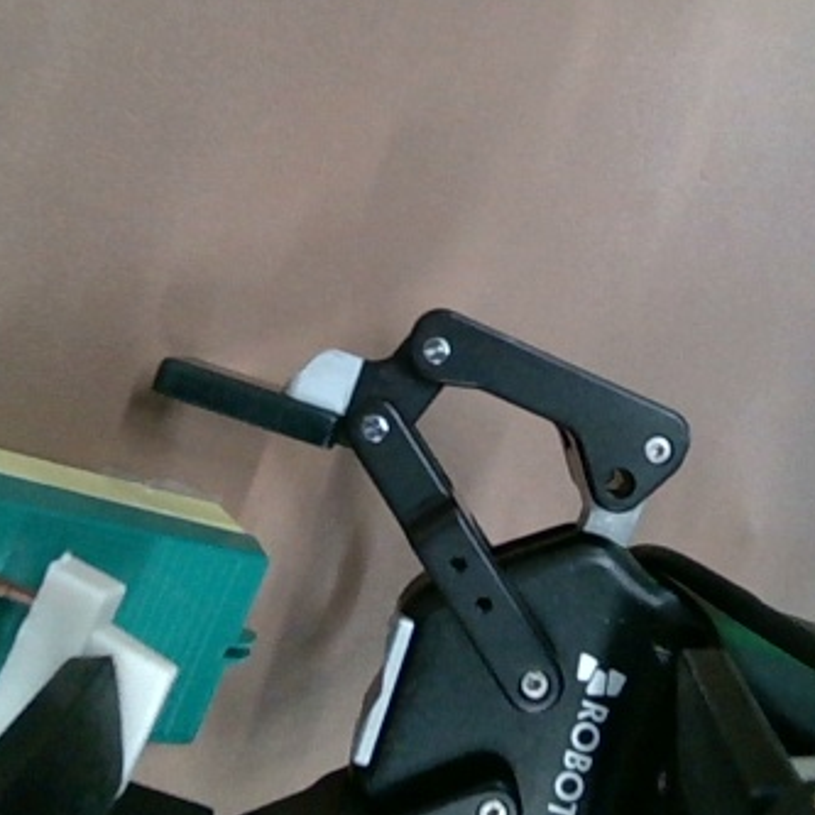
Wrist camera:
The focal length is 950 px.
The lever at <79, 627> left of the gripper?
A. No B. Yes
B
